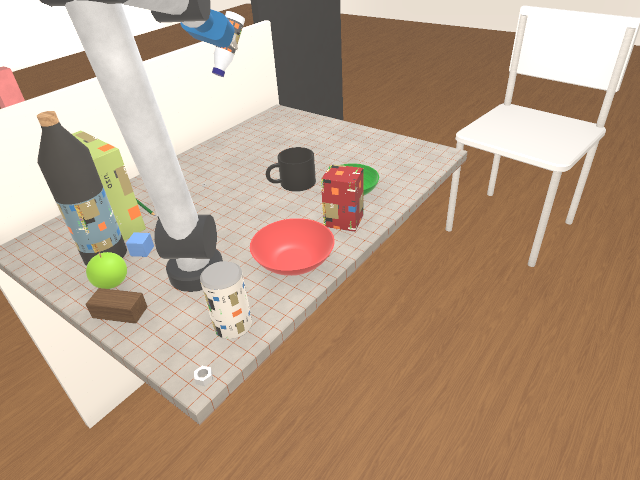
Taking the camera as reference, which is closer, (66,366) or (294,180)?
(294,180)

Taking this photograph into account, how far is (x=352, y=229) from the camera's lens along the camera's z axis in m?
1.017

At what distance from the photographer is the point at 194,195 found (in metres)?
1.176

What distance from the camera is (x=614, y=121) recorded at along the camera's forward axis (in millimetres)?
2919

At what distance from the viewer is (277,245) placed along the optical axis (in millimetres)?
978

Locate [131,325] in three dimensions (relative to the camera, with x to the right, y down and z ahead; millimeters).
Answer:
(-332, 151, 835)

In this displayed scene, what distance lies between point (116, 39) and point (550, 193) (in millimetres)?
1553

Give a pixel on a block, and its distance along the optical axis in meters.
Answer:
(116, 305), 0.824 meters

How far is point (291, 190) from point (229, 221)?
0.592ft

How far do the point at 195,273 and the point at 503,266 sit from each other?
1.420m

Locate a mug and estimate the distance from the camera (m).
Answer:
[294, 173], 1.134 m

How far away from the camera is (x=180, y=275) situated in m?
0.882

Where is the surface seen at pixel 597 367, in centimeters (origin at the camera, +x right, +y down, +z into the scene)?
(88.4, 40.6, 151.1)

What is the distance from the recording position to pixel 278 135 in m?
1.427

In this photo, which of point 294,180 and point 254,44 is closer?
point 294,180

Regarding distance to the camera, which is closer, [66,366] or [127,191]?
[127,191]

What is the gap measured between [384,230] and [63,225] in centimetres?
73.8

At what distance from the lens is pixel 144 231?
41.86 inches

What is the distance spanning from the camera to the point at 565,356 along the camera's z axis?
155.1 centimetres
